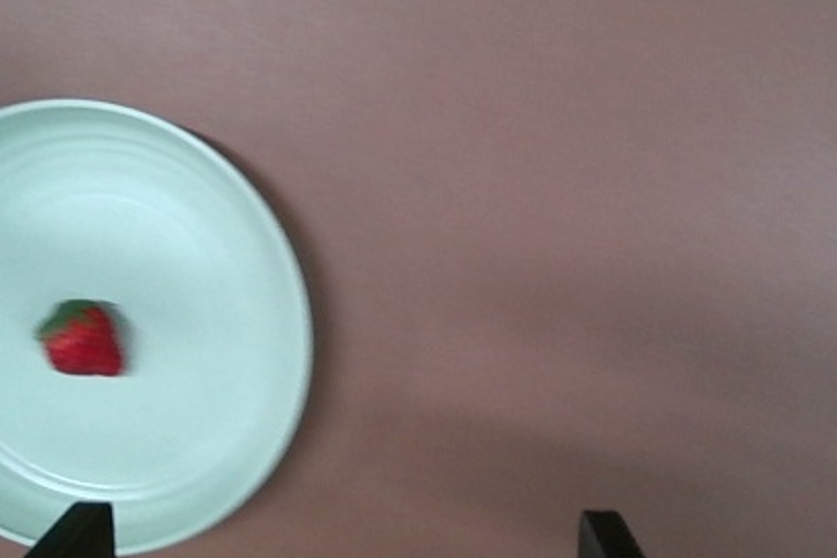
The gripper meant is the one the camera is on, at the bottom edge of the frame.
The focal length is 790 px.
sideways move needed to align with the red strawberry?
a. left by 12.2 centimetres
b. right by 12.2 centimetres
a. left by 12.2 centimetres
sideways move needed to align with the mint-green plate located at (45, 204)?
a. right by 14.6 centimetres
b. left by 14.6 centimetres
b. left by 14.6 centimetres
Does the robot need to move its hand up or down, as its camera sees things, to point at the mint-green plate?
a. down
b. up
b. up
